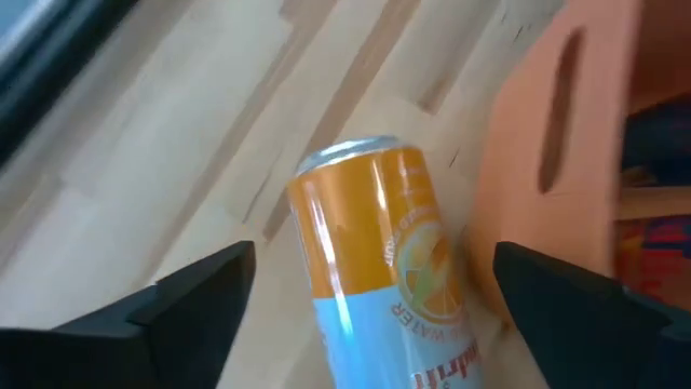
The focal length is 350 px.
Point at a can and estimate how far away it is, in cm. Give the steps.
Location: (390, 308)
Edge pixels: (311, 290), (449, 254)
Apparent size = sqrt((449 - 311)^2 + (290 - 254)^2) = 143 px
True size: about 5.6 cm
Distance = focal length * true size / apparent size = 350 * 5.6 / 143 = 13.7 cm
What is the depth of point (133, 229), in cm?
17.8
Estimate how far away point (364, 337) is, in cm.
12.7
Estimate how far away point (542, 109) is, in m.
0.130
